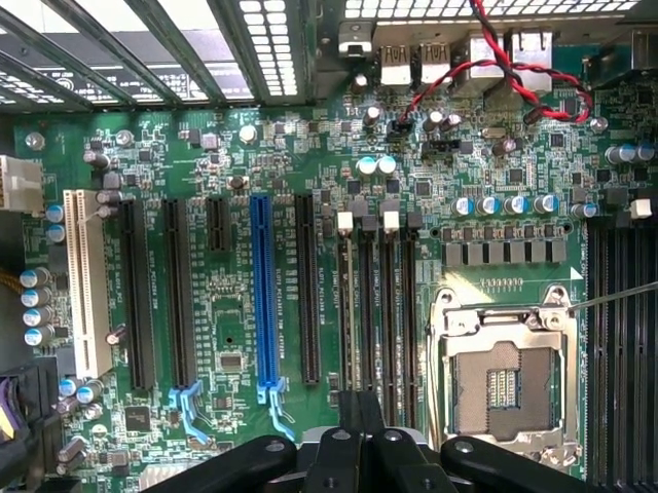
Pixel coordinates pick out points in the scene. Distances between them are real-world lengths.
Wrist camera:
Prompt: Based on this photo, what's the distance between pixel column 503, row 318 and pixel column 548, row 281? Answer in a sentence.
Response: The real-world distance between pixel column 503, row 318 and pixel column 548, row 281 is approximately 3.0 cm.

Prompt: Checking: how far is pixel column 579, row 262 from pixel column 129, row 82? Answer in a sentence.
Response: The real-world distance between pixel column 579, row 262 and pixel column 129, row 82 is approximately 23.6 cm.

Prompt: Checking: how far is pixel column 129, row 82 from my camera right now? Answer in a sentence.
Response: From where the picture was taken, pixel column 129, row 82 is about 19.0 cm away.

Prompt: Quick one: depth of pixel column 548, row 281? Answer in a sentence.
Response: The range from the camera to pixel column 548, row 281 is 20.1 cm.

